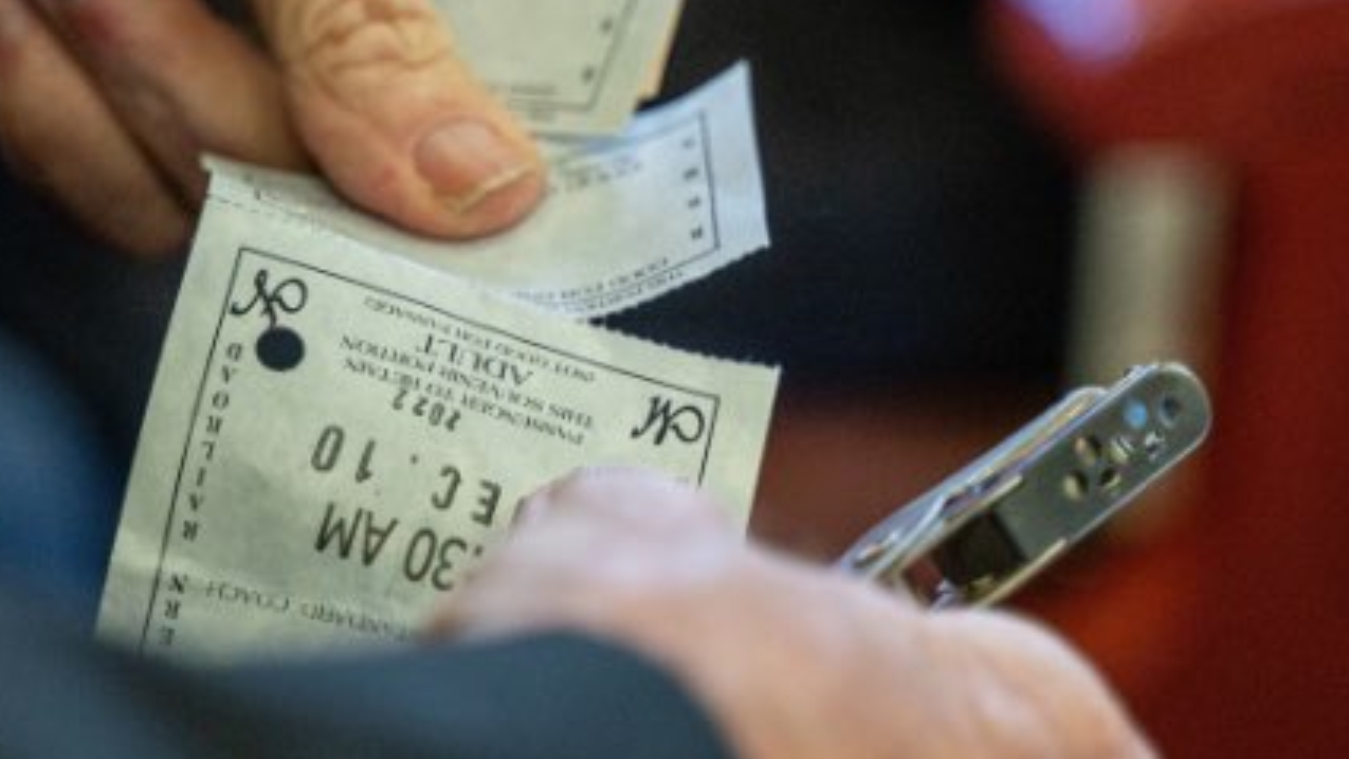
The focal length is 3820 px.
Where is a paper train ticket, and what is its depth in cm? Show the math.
Pixel: (372, 439)
Edge pixels: (131, 490), (766, 369)
Size in pixels = √((766 - 131)² + (490 - 369)²) = 646 px
Physical size ≈ 8.6 cm
Distance from the camera = focal length × physical size / size in pixels = 3820 × 8.6 / 646 = 50.9 cm
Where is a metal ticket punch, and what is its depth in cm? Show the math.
Pixel: (1036, 490)
Edge pixels: (880, 582), (1204, 389)
Size in pixels = √((1204 - 880)² + (582 - 389)²) = 377 px
Physical size ≈ 4.8 cm
Distance from the camera = focal length × physical size / size in pixels = 3820 × 4.8 / 377 = 48.6 cm
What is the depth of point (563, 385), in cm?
50.1
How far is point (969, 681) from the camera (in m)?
0.43
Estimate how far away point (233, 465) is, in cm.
51.1
